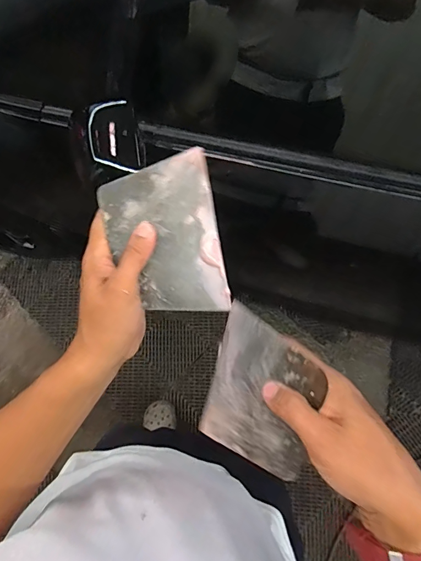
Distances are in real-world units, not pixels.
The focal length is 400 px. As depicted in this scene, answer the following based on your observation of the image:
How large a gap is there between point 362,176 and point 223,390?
0.471 m

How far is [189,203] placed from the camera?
36.0 cm

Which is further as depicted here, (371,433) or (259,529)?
(259,529)

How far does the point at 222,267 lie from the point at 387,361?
1410 millimetres

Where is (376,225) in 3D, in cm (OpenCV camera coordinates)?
(56.3, -19.1, 140.6)

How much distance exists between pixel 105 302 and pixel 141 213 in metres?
0.089

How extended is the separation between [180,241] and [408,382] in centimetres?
146.3

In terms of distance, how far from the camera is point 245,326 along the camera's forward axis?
1.172 feet

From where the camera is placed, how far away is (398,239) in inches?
54.86

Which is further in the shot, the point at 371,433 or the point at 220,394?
the point at 220,394

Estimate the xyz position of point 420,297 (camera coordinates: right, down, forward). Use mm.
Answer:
(726, 54, 1463)

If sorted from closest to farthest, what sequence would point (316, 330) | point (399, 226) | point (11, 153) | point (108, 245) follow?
point (108, 245)
point (11, 153)
point (399, 226)
point (316, 330)

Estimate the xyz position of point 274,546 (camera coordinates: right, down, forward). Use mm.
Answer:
(60, 257, 406)

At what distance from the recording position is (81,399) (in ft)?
1.183

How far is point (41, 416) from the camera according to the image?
346 millimetres

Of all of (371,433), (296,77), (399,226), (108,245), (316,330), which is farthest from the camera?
(316,330)

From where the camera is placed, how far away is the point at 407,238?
1.386 m

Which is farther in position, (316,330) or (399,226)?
(316,330)

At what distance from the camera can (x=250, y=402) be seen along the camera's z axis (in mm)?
369

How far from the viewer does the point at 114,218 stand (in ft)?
1.167

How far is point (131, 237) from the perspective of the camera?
35.4 cm

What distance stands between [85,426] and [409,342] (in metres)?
1.233

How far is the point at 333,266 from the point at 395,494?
124.3 cm
